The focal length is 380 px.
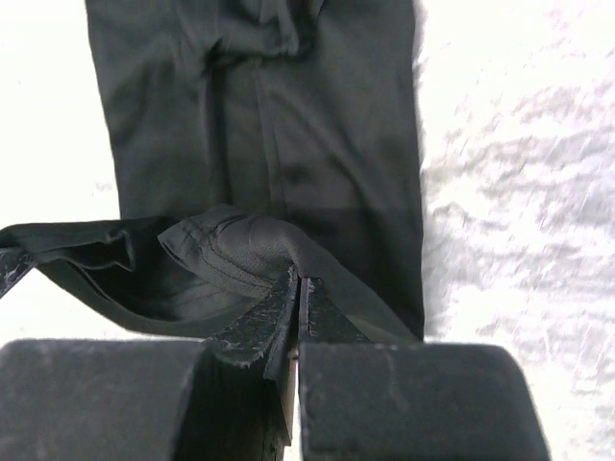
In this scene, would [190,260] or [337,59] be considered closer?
[190,260]

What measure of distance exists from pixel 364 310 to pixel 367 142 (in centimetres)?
10.6

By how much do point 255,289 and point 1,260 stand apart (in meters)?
0.137

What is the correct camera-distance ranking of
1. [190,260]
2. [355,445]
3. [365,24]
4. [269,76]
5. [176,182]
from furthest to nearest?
[176,182] > [269,76] > [365,24] > [190,260] > [355,445]

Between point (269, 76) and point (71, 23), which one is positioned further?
point (71, 23)

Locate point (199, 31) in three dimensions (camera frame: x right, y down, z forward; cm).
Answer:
(-7.4, -12.6, 24.0)

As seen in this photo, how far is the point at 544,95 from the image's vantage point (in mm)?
207

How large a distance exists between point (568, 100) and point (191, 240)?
0.712 ft

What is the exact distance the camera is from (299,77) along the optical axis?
0.796ft

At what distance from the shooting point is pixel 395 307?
253 millimetres

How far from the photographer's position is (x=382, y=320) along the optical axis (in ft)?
0.685

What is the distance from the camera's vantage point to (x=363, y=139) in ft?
0.787

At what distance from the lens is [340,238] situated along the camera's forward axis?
0.255 meters

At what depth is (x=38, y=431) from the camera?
0.095 ft

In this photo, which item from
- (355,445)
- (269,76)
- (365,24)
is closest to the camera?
(355,445)

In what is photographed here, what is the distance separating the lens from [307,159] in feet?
0.832

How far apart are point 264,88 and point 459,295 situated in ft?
0.613

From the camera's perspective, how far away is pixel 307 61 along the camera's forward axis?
239mm

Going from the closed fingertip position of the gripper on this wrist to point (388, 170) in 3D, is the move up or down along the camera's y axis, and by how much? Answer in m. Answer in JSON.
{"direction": "up", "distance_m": 0.055}

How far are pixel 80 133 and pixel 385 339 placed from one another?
289mm

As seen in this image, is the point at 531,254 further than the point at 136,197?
No

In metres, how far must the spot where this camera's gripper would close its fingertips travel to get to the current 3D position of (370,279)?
0.115

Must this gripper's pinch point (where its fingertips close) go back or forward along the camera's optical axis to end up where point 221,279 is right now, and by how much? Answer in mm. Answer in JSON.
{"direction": "forward", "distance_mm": 45}

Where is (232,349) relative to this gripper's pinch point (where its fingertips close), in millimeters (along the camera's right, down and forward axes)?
(-10, 4, -79)

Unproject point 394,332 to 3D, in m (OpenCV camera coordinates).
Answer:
(0.044, 0.058, 0.211)

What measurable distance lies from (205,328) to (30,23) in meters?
0.290

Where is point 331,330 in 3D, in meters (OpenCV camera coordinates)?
(0.003, 0.023, 0.084)
